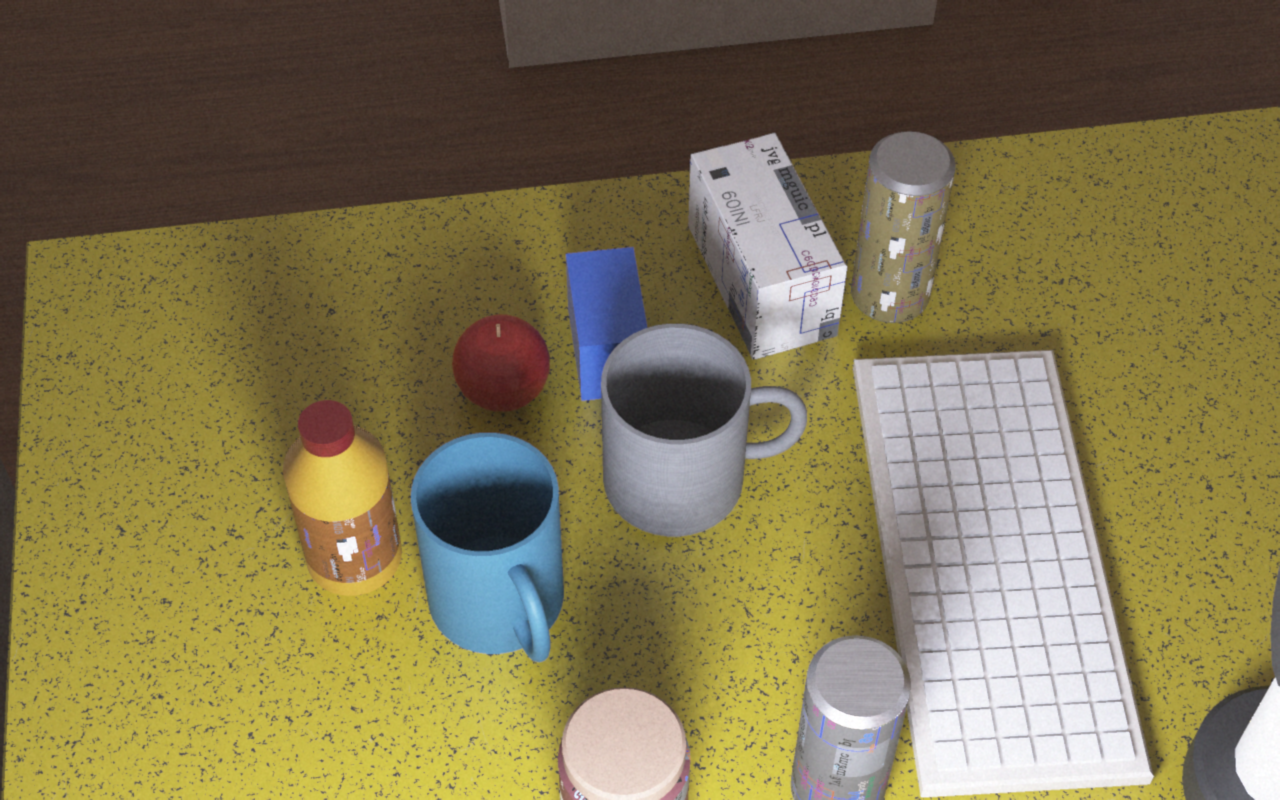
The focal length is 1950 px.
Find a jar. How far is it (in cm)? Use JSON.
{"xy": [624, 749], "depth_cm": 98.5}
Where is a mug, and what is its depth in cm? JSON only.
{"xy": [490, 514], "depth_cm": 117.3}
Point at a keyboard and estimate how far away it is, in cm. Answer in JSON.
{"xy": [996, 577], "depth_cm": 116.3}
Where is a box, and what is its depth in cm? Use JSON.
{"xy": [765, 245], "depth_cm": 124.1}
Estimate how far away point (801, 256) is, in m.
1.235
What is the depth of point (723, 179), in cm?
127.4
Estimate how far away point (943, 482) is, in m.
1.202
